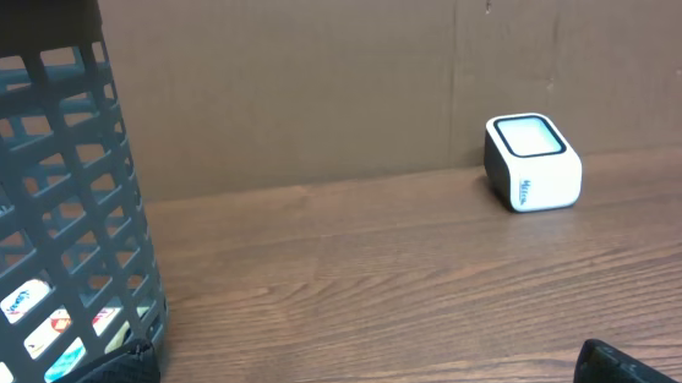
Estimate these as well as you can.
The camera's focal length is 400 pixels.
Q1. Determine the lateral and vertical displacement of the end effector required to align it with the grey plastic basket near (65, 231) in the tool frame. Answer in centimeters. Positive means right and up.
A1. [-15.4, -2.4]

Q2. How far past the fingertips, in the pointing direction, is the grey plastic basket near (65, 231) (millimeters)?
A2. 113

